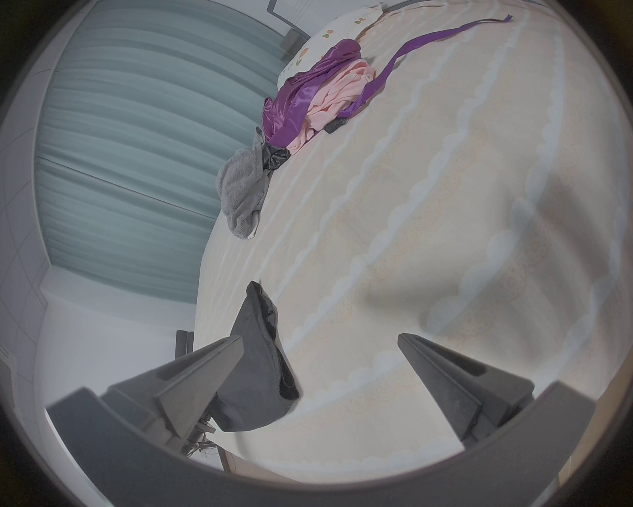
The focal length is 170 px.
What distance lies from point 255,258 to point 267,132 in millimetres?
286

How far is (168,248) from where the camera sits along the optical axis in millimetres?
1541

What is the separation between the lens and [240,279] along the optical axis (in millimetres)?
393

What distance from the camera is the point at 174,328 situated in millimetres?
1856

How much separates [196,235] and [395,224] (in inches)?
78.22

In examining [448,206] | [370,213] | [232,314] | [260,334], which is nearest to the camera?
[448,206]

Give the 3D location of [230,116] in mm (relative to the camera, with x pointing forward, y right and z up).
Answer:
(1015, -659, 1064)

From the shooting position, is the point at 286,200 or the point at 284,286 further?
the point at 286,200

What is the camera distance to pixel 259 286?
0.297 meters

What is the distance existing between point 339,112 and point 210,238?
142.2 cm

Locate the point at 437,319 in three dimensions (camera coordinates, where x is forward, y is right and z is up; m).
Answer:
(0.094, 0.081, -0.043)

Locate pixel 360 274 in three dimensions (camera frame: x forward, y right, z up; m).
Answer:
(0.151, 0.040, -0.019)

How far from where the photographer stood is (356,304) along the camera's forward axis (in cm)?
14.5

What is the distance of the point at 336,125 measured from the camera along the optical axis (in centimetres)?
24.1

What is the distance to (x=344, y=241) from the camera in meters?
0.175

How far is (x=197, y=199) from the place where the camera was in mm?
1359

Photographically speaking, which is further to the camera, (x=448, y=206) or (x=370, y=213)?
(x=370, y=213)

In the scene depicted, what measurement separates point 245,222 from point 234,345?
0.346 metres

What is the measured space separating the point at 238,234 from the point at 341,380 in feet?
1.216

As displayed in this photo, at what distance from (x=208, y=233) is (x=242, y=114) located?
1191mm

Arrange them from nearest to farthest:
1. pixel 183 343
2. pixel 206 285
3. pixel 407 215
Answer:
pixel 407 215 → pixel 206 285 → pixel 183 343

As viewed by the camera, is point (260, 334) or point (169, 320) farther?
point (169, 320)

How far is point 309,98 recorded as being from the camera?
24.2 cm
